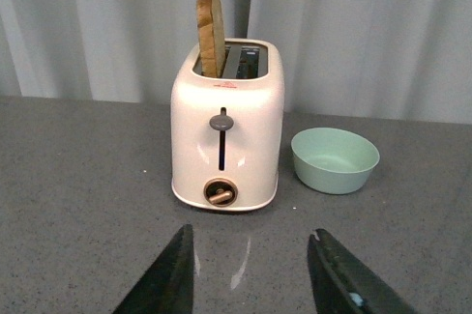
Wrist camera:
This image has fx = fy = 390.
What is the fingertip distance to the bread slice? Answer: 370 millimeters.
